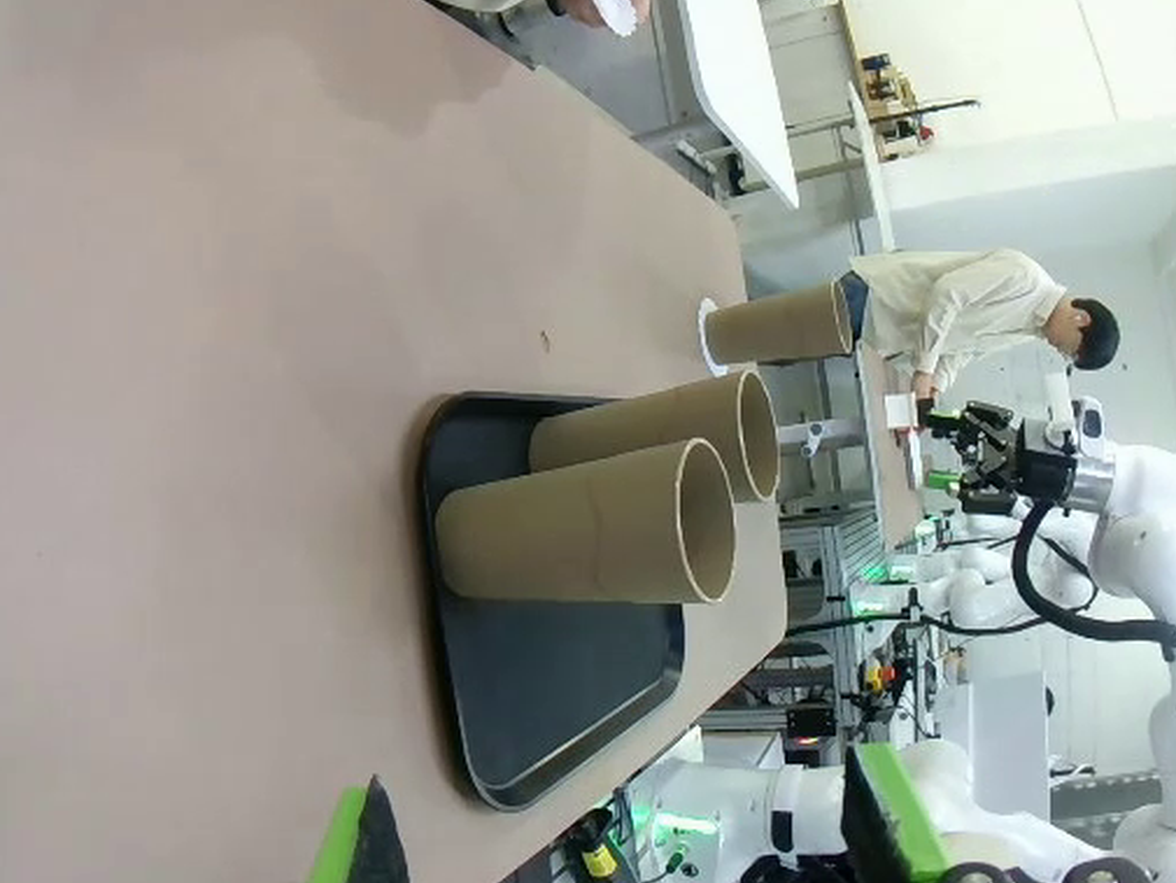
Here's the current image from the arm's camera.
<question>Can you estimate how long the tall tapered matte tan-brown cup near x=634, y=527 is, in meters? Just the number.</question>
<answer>0.169</answer>
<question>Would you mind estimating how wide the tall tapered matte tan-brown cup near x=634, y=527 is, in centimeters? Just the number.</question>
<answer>7.1</answer>
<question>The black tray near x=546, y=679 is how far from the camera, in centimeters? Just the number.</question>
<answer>57.0</answer>
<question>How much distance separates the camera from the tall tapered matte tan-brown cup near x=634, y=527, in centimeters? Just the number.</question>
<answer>41.0</answer>
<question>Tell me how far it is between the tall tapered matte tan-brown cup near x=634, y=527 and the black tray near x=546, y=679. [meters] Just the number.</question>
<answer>0.208</answer>
